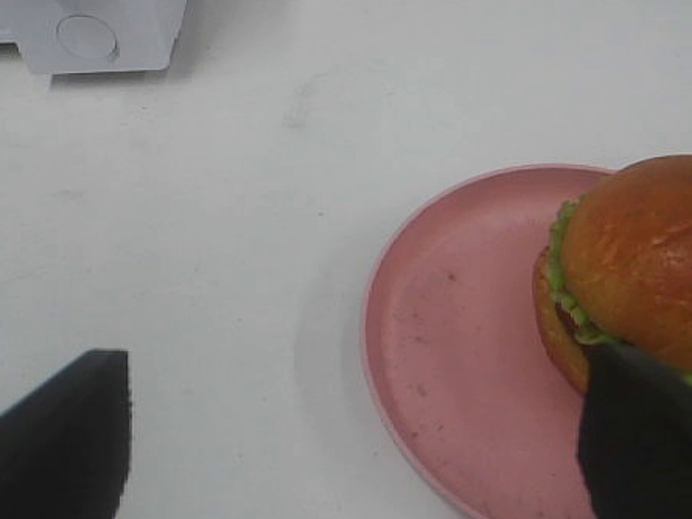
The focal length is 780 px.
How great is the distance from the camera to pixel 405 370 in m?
0.378

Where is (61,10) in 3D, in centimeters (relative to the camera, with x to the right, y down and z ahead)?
(-17.4, -15.3, 47.1)

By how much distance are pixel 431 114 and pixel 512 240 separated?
0.117m

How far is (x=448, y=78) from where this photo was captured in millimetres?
515

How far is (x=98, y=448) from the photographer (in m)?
0.107

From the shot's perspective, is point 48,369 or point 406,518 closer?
point 406,518

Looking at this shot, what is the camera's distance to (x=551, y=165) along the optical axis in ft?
1.389

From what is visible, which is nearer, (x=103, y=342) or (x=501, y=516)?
(x=501, y=516)

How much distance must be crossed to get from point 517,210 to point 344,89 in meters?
0.156

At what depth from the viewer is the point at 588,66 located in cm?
51.6

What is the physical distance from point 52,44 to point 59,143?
6.4cm

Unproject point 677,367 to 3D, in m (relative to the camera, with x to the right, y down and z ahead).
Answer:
(0.130, 0.042, 0.308)

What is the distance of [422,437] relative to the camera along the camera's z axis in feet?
1.175

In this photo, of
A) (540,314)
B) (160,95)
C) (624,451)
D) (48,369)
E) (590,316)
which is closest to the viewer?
(624,451)

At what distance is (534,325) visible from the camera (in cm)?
39.1

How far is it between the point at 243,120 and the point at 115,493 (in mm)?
406

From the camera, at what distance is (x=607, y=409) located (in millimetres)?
112
